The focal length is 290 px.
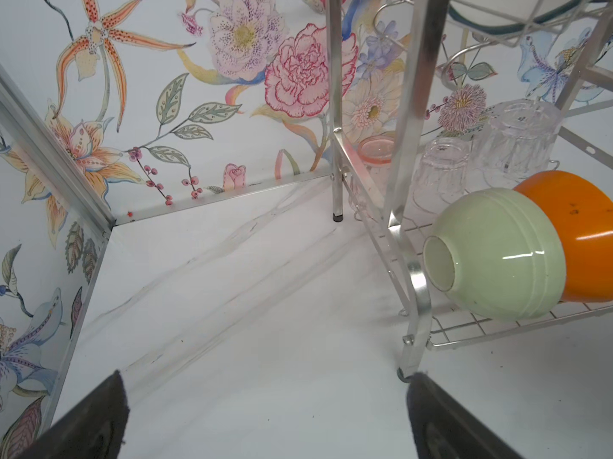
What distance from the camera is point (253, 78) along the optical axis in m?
0.454

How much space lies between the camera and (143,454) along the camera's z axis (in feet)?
0.921

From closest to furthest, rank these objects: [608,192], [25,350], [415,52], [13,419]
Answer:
[415,52]
[13,419]
[25,350]
[608,192]

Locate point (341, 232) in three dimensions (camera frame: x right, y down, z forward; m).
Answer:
(0.050, 0.004, 0.458)

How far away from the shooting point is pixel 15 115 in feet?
1.169

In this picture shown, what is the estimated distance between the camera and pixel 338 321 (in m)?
0.366

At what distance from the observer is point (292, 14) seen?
416 millimetres

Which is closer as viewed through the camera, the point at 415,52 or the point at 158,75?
the point at 415,52

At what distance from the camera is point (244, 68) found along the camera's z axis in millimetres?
442

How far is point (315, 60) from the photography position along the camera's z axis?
1.528ft

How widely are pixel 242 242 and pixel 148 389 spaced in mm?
226

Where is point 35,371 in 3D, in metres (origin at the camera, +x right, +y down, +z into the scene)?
(-0.372, 0.183, 0.347)

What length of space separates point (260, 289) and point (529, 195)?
307 millimetres

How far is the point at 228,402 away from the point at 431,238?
26.7cm

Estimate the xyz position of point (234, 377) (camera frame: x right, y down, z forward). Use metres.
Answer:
(-0.085, 0.161, 0.328)

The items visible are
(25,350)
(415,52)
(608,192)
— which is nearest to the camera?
(415,52)

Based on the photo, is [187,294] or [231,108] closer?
[187,294]

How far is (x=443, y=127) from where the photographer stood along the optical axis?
612 millimetres

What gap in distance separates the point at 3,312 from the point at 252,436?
347mm

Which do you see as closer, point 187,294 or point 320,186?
point 187,294

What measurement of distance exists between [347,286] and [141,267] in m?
0.325

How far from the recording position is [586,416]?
0.299 metres

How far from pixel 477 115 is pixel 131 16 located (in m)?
0.627
